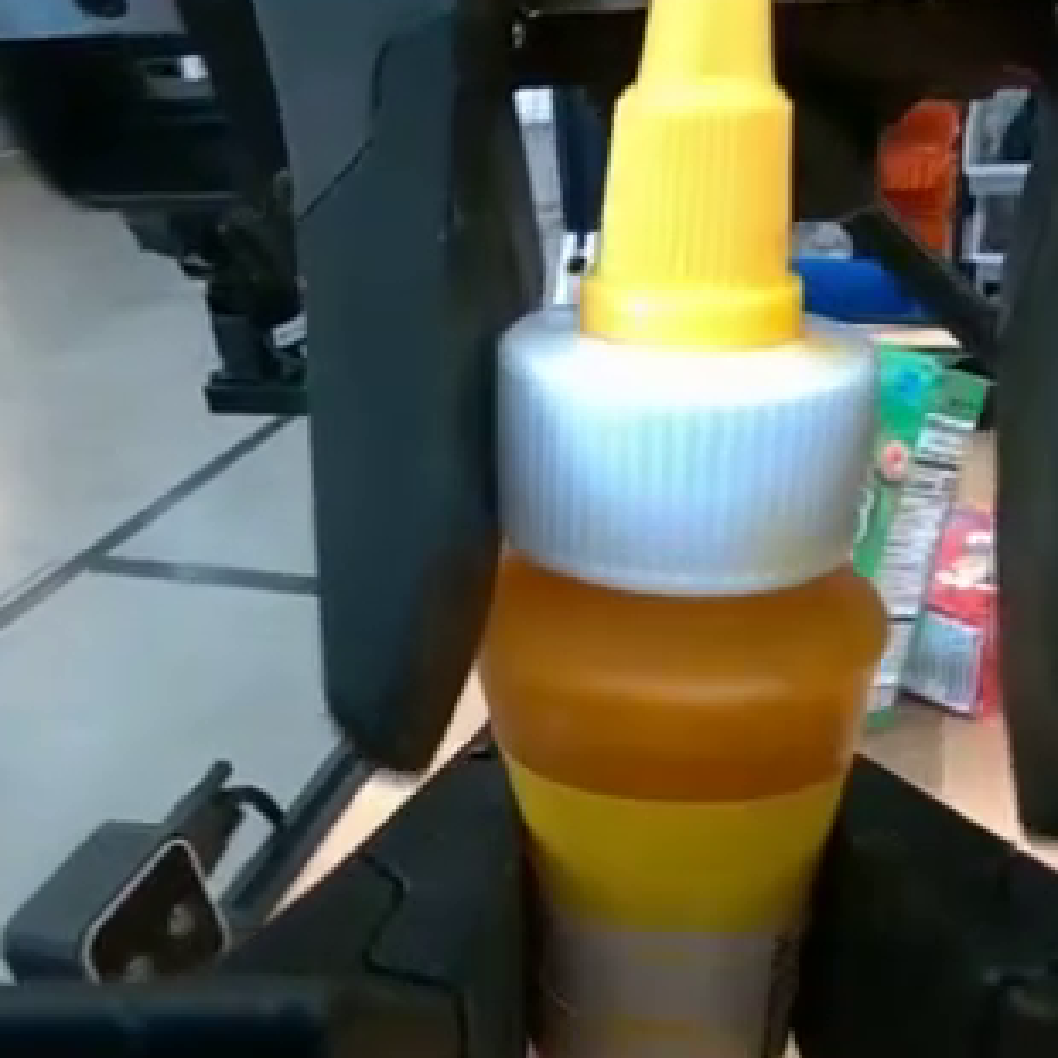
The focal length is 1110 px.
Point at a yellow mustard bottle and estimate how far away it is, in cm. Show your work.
Position in the image: (680, 650)
Edges: (503, 563), (848, 563)
Span in the image = 848 − 503 = 345 px
True span ≈ 2.5 cm
Depth = focal length × true span ÷ span in the image = 1110 × 2.5 ÷ 345 = 8.0 cm
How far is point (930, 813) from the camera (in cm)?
8.0
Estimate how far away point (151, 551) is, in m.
2.517
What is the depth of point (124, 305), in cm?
455.3
